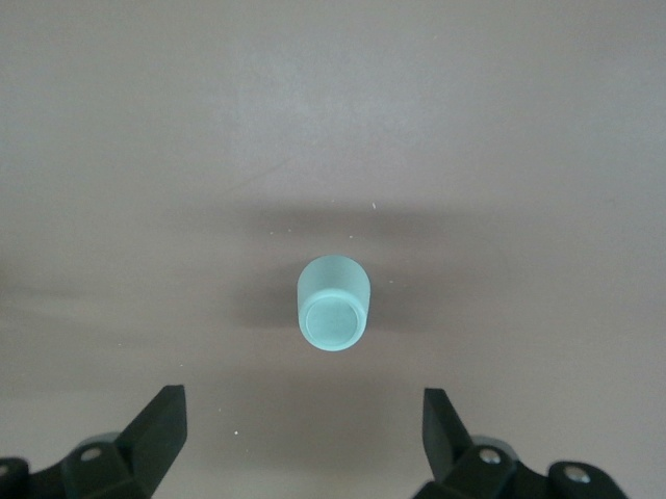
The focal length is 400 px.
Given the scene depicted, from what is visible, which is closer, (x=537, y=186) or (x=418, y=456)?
(x=537, y=186)

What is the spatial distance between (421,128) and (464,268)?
14.6cm

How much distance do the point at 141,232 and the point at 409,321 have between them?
0.291 meters

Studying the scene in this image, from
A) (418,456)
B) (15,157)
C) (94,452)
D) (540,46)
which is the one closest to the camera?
(94,452)

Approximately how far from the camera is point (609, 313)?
0.420m

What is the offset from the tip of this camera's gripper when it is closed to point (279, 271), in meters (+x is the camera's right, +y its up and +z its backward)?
(-0.047, 0.038, -0.250)

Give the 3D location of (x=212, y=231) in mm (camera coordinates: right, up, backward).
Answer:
(-123, 20, -404)

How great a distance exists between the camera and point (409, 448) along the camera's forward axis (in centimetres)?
45.9

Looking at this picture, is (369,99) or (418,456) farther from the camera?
(418,456)

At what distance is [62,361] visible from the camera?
1.440 feet

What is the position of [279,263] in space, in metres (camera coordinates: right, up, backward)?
(-0.057, -0.013, -0.412)

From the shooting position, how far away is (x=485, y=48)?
363 millimetres

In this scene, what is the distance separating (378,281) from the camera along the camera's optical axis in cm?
41.5

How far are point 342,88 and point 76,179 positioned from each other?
0.902 feet

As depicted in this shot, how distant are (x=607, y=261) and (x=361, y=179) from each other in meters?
0.265

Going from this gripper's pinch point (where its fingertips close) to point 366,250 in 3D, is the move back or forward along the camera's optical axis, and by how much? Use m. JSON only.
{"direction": "forward", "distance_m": 0.244}

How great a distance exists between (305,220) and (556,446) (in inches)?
15.12

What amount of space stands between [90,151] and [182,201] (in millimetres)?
100

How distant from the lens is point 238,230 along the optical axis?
0.404 metres

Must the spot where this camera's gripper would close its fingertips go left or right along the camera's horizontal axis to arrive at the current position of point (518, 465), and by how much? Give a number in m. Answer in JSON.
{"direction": "right", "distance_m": 0.059}

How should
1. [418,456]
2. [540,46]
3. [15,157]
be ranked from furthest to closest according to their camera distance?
[418,456]
[15,157]
[540,46]

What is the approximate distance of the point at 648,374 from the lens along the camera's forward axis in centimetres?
43.5

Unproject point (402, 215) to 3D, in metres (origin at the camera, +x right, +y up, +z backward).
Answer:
(0.066, 0.035, -0.399)

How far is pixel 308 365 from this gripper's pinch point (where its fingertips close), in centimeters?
28.1

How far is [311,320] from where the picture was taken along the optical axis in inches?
13.26

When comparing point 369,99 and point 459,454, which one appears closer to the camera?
point 459,454

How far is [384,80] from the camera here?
1.215 feet
